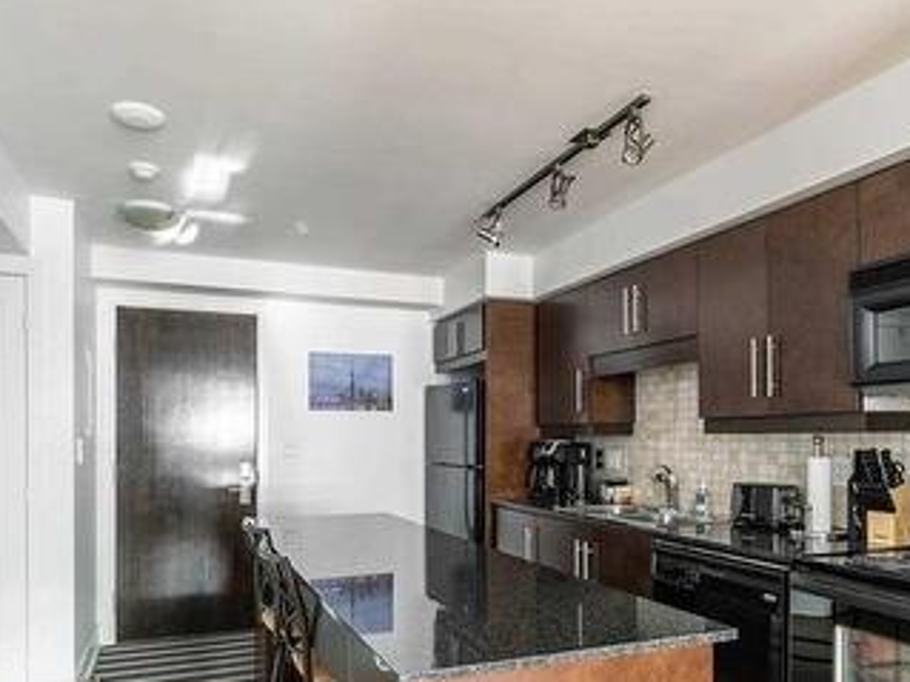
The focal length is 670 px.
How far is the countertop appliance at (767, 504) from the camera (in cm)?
275.2
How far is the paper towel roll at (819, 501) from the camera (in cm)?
257.0
